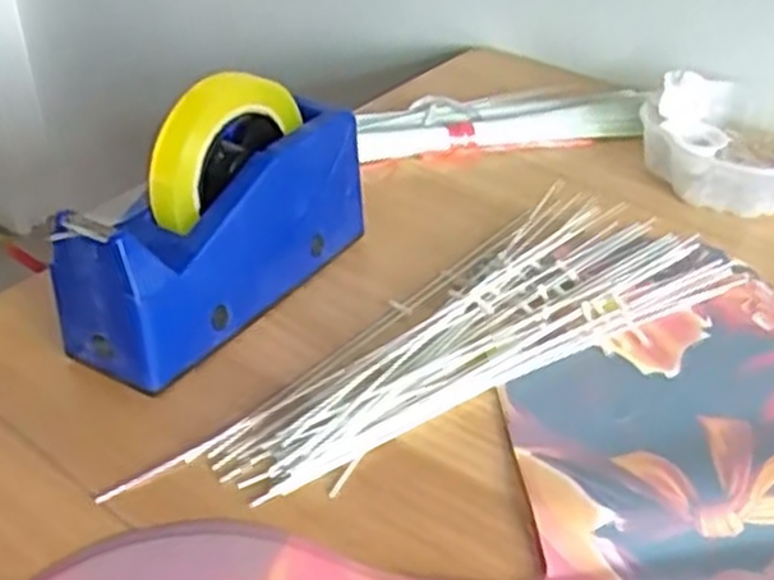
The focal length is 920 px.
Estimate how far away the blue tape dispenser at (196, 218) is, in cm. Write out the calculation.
Opposite edges: (63, 348), (354, 115)
Real size: about 21.9 cm
Apparent size = sqrt((354 - 63)^2 + (348 - 115)^2) = 373 px
Depth = focal length * real size / apparent size = 920 * 21.9 / 373 = 54.0 cm
